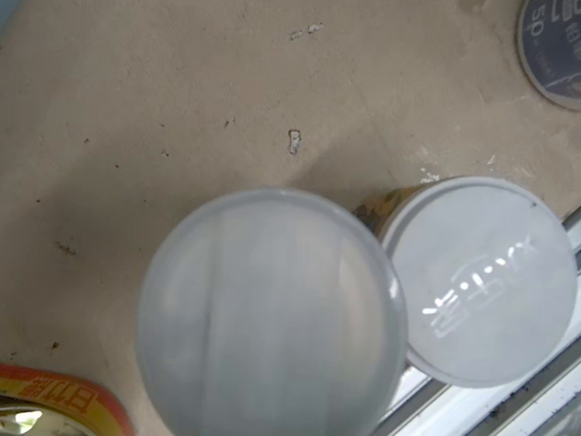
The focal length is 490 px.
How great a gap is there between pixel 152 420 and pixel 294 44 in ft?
0.593

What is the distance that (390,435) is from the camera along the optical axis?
0.807 ft

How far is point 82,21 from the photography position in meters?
0.220

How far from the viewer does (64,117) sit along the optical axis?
0.219m

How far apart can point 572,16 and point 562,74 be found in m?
0.025

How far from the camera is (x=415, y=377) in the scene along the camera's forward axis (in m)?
0.248

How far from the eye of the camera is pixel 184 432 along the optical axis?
10.9 cm

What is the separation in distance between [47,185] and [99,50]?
6.5 cm

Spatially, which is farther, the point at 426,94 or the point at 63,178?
the point at 426,94

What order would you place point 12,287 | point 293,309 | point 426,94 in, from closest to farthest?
point 293,309 → point 12,287 → point 426,94

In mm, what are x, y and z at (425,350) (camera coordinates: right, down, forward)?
(42, 41, 171)

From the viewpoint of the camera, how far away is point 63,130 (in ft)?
0.720

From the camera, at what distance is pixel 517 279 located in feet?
0.575

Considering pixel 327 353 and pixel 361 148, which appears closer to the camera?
pixel 327 353

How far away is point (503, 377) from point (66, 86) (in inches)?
8.27

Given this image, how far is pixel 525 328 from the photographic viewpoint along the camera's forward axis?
175mm

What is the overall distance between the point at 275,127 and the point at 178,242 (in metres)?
0.134

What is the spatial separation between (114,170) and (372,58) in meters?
0.132

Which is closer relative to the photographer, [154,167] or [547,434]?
[154,167]

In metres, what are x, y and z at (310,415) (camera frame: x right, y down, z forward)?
(0.003, 0.041, 0.110)

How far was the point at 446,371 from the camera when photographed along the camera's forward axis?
0.173 metres

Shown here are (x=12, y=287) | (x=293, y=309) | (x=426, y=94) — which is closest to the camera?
(x=293, y=309)

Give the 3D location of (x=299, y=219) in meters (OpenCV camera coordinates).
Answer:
(0.001, 0.000, 0.110)
